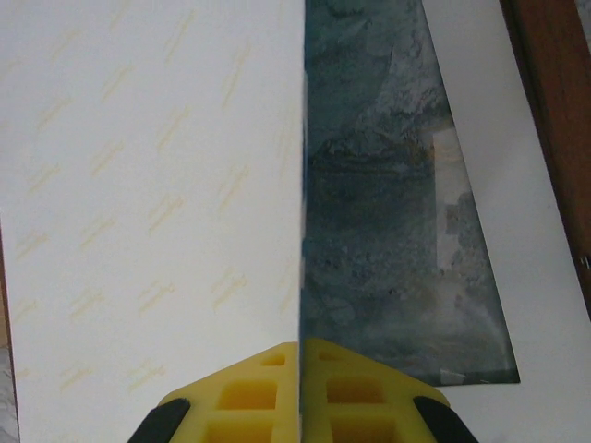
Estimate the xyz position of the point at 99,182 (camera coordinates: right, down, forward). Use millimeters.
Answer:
(-124, -25, 224)

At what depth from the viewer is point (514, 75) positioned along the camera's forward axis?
0.446ft

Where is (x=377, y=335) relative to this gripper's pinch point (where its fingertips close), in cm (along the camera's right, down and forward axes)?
(3.4, 1.4, 6.3)

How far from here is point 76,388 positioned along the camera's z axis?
0.23 m

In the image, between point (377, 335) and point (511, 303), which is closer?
point (511, 303)

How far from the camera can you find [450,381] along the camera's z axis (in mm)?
144

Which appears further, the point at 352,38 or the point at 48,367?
the point at 48,367

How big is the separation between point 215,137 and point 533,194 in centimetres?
14.8

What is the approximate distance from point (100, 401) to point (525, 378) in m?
0.23

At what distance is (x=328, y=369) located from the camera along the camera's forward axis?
7.4 centimetres

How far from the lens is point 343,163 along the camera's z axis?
163 millimetres

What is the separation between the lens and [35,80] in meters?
0.25

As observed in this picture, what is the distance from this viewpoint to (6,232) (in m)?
0.26

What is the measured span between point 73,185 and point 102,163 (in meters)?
0.03

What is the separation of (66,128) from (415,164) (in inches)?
8.78

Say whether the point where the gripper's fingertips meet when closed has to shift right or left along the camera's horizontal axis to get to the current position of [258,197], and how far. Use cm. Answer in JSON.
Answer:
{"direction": "left", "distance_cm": 2.0}

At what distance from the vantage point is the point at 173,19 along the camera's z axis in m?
0.20

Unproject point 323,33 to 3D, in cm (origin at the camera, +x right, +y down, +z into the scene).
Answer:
(1.3, -8.8, 16.8)

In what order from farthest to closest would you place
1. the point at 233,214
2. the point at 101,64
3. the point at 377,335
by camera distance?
the point at 101,64 → the point at 233,214 → the point at 377,335

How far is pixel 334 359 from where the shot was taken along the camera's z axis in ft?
0.26

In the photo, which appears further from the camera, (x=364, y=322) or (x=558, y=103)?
(x=364, y=322)

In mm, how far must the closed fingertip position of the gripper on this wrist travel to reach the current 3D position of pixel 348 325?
73

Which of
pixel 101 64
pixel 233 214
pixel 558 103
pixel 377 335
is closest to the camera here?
pixel 558 103

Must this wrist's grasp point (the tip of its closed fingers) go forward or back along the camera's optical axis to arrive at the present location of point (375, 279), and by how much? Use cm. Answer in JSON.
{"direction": "forward", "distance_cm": 6.4}

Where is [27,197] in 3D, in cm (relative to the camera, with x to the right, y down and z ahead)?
(-18.9, -1.7, 25.0)

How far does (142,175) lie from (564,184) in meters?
0.20

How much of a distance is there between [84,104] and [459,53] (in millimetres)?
220
